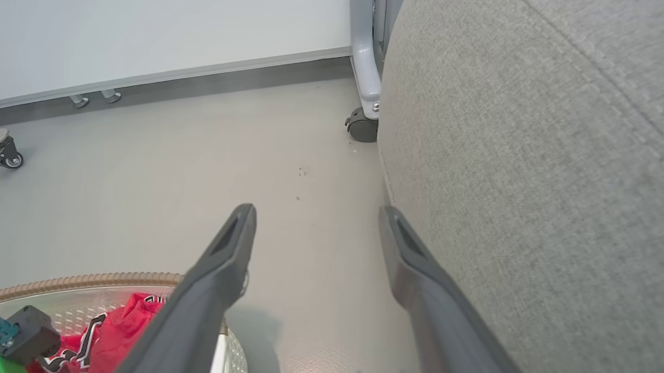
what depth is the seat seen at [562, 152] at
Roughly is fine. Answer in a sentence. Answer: The camera sees the seat seen at [562, 152] at a depth of 5 inches.
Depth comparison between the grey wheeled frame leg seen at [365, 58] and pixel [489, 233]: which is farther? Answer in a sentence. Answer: Comparing pixel [489, 233] and the grey wheeled frame leg seen at [365, 58], the more distant object is the grey wheeled frame leg seen at [365, 58].
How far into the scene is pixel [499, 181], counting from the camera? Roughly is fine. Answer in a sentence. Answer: Relative to the camera, pixel [499, 181] sits at a depth of 6 inches.
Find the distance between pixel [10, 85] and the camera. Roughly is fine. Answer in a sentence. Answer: The image puts pixel [10, 85] at a depth of 23 inches.
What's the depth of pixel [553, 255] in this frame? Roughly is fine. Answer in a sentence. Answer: Pixel [553, 255] sits 5 inches from the camera.
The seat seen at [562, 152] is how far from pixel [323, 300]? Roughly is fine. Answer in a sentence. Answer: A string stretched from pixel [323, 300] to the seat seen at [562, 152] would measure 13 inches.
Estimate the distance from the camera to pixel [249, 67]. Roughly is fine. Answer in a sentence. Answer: Measured from the camera, pixel [249, 67] is 25 inches away.
